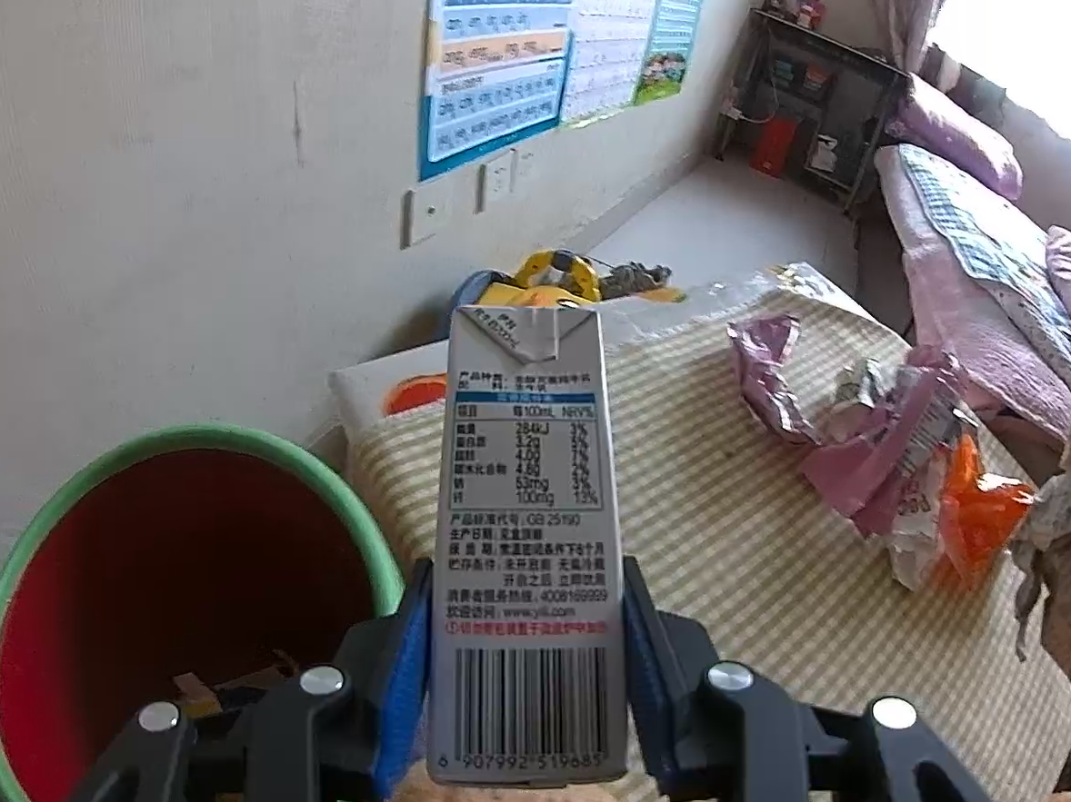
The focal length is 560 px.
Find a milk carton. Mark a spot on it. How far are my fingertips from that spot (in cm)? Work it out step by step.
Where the fingertips would meet: pixel (527, 578), depth: about 13.1 cm
Milk carton: pixel (528, 518), depth: about 11.1 cm
Ahead = object depth - fingertip depth = 11.1 - 13.1 = -2.0 cm
Right of the fingertips: about 0.0 cm
Down from the fingertips: about -1.8 cm
Straight-line distance = sqrt(ahead^2 + right^2 + down^2) = sqrt((-2.0)^2 + 0.0^2 + (-1.8)^2) = 2.7 cm
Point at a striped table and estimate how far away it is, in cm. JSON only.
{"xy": [760, 572], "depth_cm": 30.0}
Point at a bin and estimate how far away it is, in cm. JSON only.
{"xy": [169, 590], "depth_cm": 30.8}
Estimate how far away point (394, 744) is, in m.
0.07
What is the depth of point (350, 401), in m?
0.35
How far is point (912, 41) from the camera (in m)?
1.51
